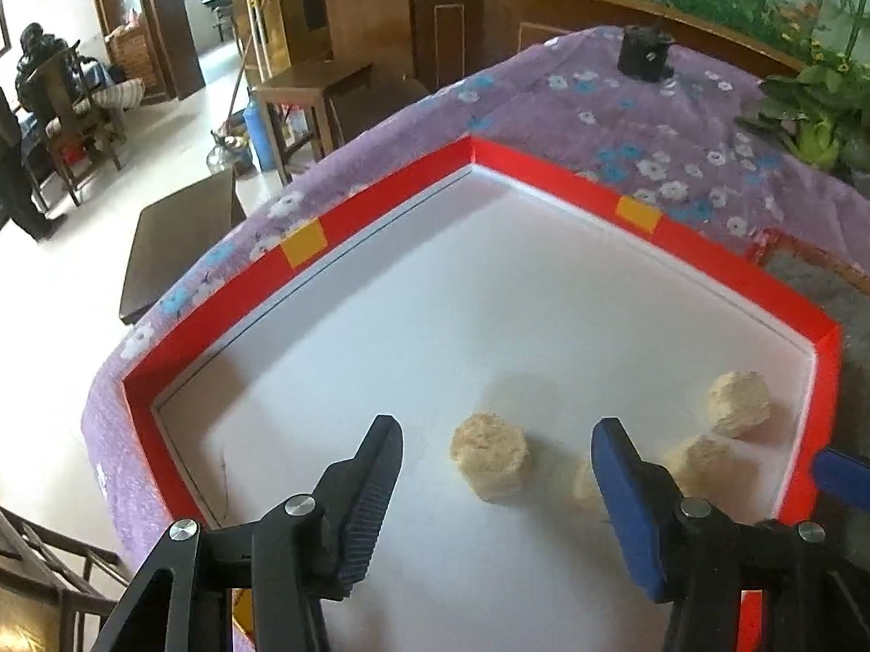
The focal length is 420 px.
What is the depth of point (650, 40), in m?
0.383
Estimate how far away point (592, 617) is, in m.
0.116
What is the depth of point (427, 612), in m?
0.116
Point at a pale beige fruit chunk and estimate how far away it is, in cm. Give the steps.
Position in the image: (487, 449)
Edges: (462, 474), (523, 433)
Span in the image = sqrt((523 - 462)**2 + (474 - 433)**2) = 73 px
Real span ~ 2.5 cm
Depth = focal length * real span / span in the image = 420 * 2.5 / 73 = 14.4 cm
